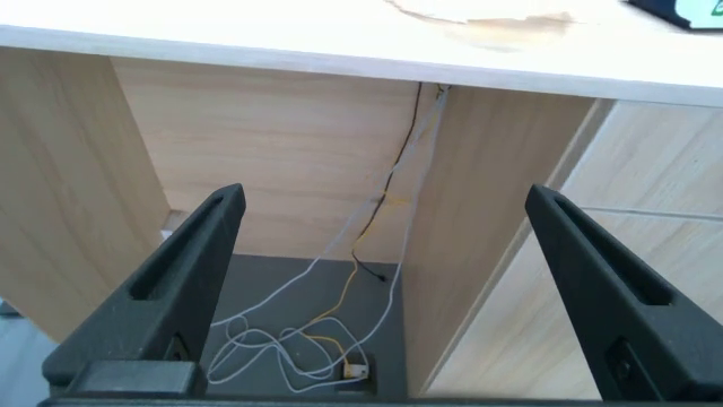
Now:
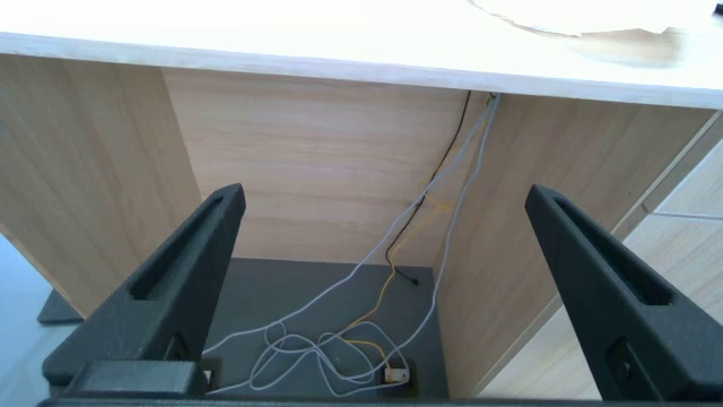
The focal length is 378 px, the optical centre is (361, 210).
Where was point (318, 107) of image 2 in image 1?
[270, 101]
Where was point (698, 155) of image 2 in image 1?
[583, 144]
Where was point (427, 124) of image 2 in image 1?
[381, 119]
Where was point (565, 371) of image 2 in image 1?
[507, 368]
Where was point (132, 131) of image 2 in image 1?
[74, 121]
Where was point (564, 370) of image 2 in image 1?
[506, 367]
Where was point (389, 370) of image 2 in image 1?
[347, 365]
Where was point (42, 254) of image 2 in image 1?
out of view
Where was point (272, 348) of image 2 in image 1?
[233, 343]
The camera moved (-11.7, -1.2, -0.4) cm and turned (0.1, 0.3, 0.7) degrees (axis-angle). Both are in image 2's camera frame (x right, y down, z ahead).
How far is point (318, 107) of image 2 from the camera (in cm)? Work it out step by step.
Same point in image 1: (270, 101)
Lens distortion: small
Corrected for the turn = (270, 101) rotated by (-0.1, -0.3, -0.7) degrees = (267, 103)
Parallax in x = 267 - 318 = -51 px
Pixels from centre = 267 - 361 = -94 px
Depth = (focal length * move right - pixels from centre * move ahead) / parallax = (378 * (-11.7) - (-94) * (-0.4)) / (-51) = (-4422.6 - 37.6) / (-51) = -4460.2 / (-51) = 87.5 cm
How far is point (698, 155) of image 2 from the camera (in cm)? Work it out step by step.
Same point in image 1: (583, 144)
Lens distortion: small
Corrected for the turn = (583, 144) rotated by (-0.1, -0.3, -0.7) degrees = (579, 142)
Parallax in x = 579 - 698 = -119 px
Pixels from centre = 579 - 361 = 218 px
Depth = (focal length * move right - pixels from centre * move ahead) / parallax = (378 * (-11.7) - 218 * (-0.4)) / (-119) = (-4422.6 - (-87.2)) / (-119) = -4335.4 / (-119) = 36.4 cm
